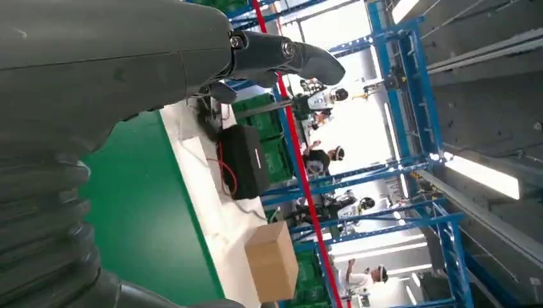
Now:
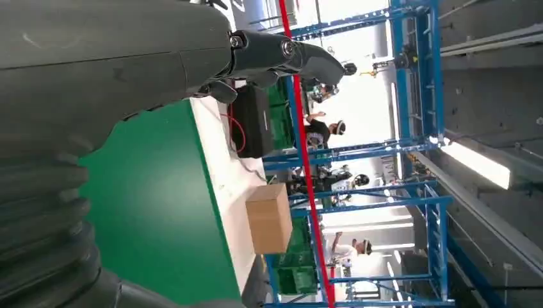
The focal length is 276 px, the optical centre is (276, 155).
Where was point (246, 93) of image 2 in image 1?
[235, 131]
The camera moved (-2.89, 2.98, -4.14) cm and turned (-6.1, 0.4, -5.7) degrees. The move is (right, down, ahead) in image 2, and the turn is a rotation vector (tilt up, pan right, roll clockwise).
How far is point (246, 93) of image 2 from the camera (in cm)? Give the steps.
Match in image 1: (235, 131)
Lens distortion: small
With the camera's turn undone = (235, 131) rotated by (6.1, -0.4, 5.7) degrees = (236, 97)
Parallax in x = 236 - 246 = -10 px
Pixels from centre = 236 - 276 = -40 px
Depth = (focal length × move right - pixels from centre × move ahead) / parallax = (276 × (-2.89) - (-40) × (-4.14)) / (-10) = (-797.64 - 165.6) / (-10) = -963.24 / (-10) = 96.3 cm
